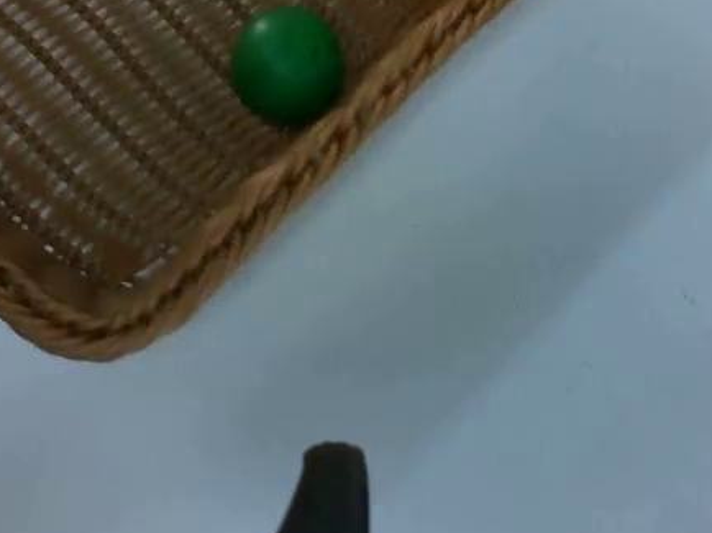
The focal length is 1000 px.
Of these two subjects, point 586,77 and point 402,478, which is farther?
point 586,77

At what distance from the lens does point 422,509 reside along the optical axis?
0.446 meters

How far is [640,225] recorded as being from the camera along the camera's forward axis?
50.9 centimetres

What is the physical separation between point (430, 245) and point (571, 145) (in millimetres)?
95

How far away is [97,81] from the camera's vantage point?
452mm

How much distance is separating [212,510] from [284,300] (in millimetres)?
101

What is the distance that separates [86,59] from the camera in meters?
0.455

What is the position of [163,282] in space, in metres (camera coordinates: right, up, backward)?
(-0.065, -0.006, -0.336)

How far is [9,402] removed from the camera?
1.442ft

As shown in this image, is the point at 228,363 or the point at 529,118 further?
the point at 529,118

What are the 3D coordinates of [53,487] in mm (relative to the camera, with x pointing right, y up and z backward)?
(-130, -96, -429)

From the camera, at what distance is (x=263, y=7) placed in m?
0.478

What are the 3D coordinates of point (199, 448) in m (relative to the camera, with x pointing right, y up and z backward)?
(-0.070, -0.081, -0.443)

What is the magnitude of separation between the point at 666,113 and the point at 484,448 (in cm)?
20.8

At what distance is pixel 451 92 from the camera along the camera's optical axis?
524 millimetres

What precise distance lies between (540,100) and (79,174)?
242mm

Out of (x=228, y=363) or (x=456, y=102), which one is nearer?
(x=228, y=363)

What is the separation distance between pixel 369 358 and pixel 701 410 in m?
0.155

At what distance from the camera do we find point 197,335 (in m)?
0.461

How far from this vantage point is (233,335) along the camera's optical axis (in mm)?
463
